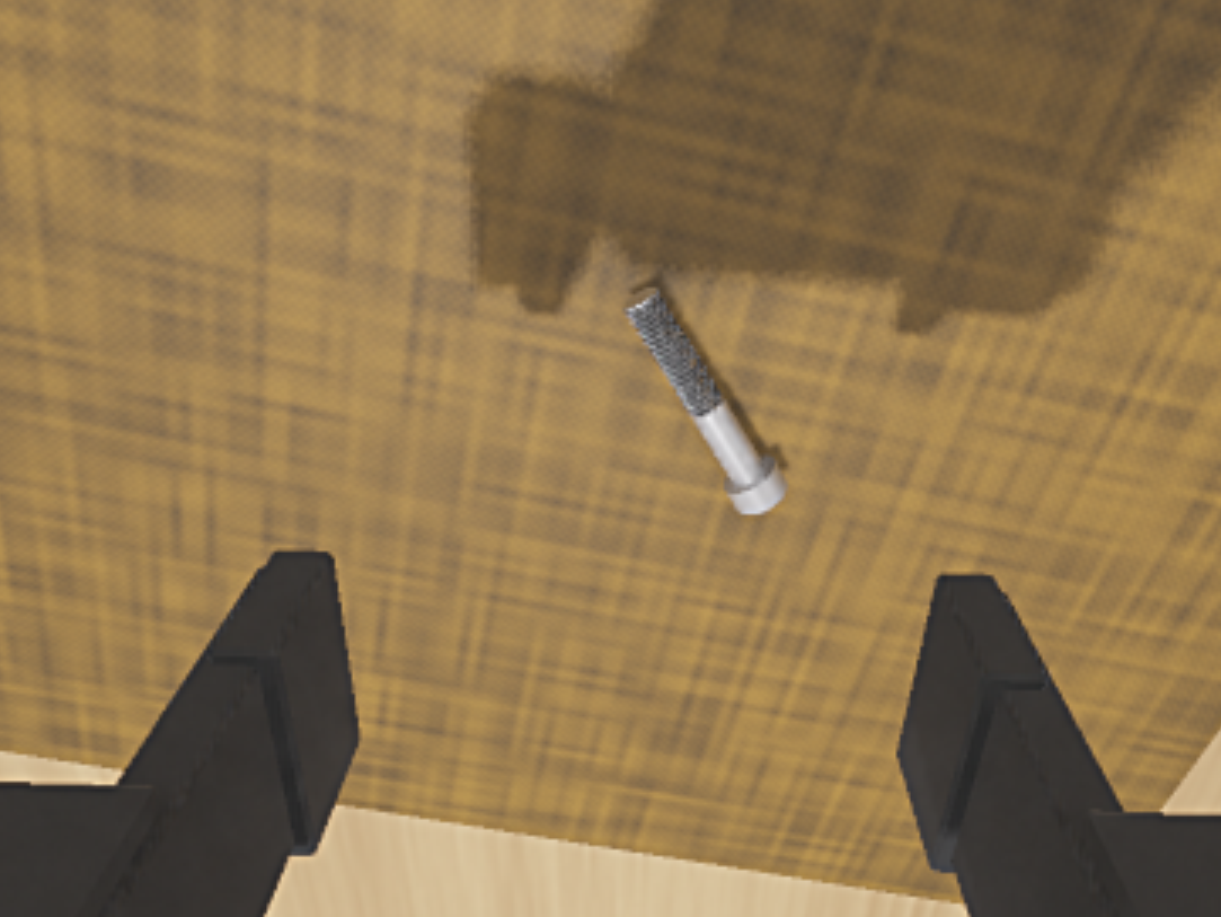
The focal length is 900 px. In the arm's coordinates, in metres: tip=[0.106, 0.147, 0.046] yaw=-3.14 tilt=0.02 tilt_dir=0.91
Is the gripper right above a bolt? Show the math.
Bolt: at (708, 407)
Going straight down, the gripper lands at: (653, 345)
Gap right in the picture ≈ 0.011 m
Gap up in the picture ≈ -0.012 m
Picture right, in the arm's axes = (cos(yaw), sin(yaw)) = (cos(-3.14), sin(-3.14)) = (-1.000, -0.002)
Picture up, in the arm's axes = (-sin(yaw), cos(yaw)) = (0.002, -1.000)
Move = gap right × picture right + gap up × picture up = 0.011 × (-1.000, -0.002) + (-0.012) × (0.002, -1.000) = (-0.011, 0.012) m
Goal = tip + move = (0.106, 0.147) + (-0.011, 0.012) = (0.095, 0.159) m
Distance to move = √((-0.011)² + 0.012²) = 0.016 m
Lined up (within 0.02 m)? 0.016 < 0.02, so yes
